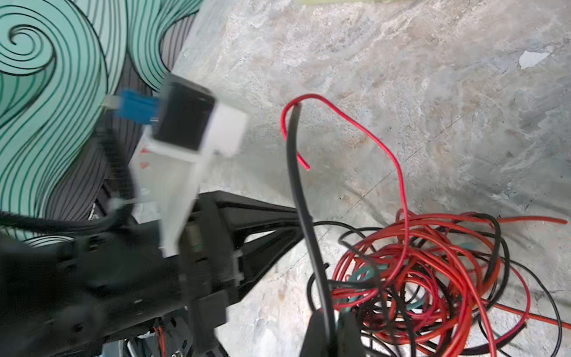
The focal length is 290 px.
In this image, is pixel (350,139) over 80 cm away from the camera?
no

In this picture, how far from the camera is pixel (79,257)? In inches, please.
7.3 in

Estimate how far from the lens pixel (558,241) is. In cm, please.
18.6 cm

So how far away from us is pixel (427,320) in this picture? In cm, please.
19.9 cm

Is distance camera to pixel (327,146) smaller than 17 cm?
no

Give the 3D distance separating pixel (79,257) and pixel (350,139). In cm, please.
23.8 cm

